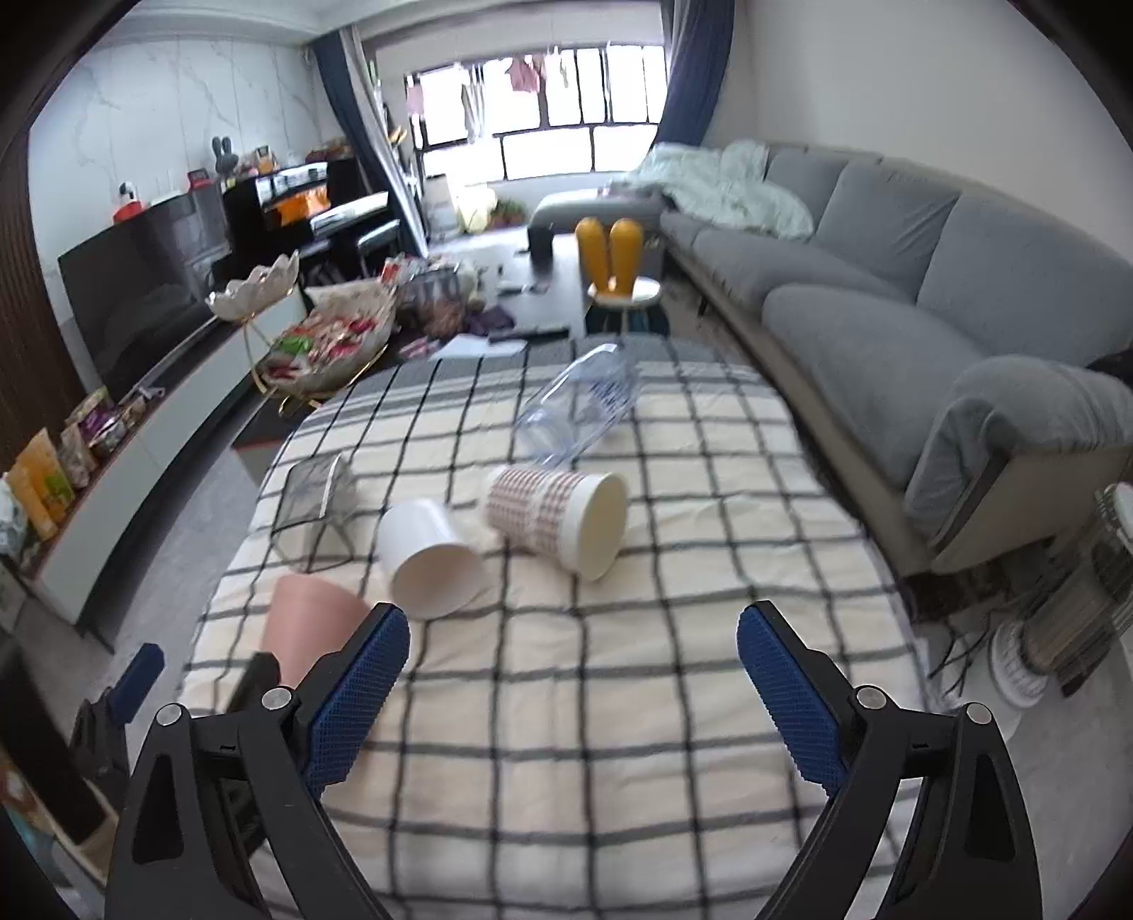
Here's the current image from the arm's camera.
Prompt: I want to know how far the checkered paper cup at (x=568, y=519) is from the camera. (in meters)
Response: Approximately 0.263 m

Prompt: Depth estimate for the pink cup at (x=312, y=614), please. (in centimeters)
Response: Approximately 21.0 cm

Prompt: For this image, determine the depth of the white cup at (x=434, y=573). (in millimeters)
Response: Approximately 260 mm

